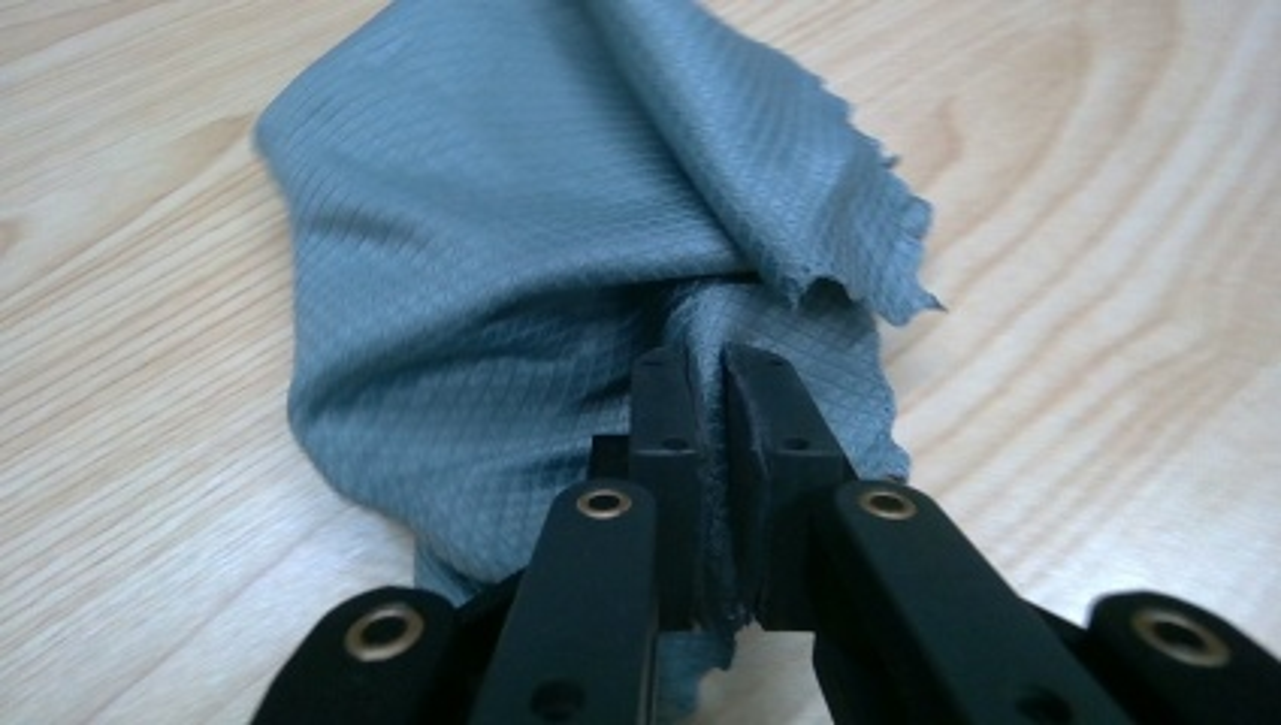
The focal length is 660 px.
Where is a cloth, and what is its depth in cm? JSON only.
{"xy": [584, 188], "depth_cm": 11.5}
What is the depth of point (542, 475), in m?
0.10
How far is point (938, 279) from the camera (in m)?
0.13
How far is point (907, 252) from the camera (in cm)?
11.6
